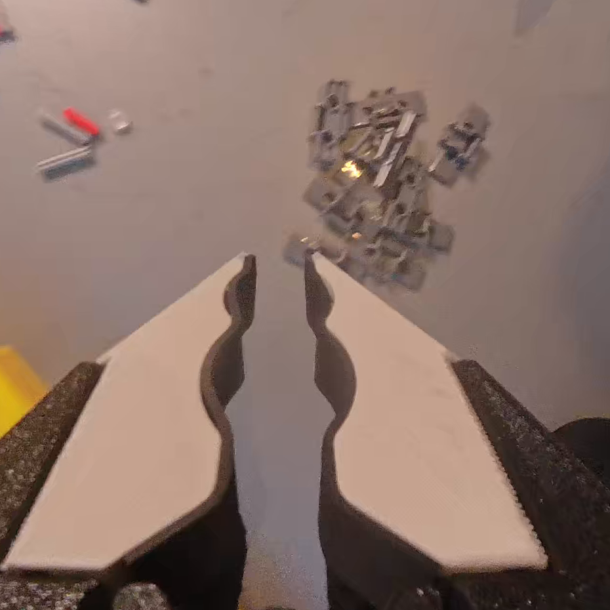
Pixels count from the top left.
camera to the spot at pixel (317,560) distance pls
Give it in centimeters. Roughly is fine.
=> 25
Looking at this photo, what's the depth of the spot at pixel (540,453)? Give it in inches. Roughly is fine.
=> 3
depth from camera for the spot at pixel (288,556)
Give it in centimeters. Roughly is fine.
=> 25
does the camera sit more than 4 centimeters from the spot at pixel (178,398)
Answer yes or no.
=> yes
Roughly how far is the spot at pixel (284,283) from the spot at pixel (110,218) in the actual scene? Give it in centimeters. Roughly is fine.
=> 8
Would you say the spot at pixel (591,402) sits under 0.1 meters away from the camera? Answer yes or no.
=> no
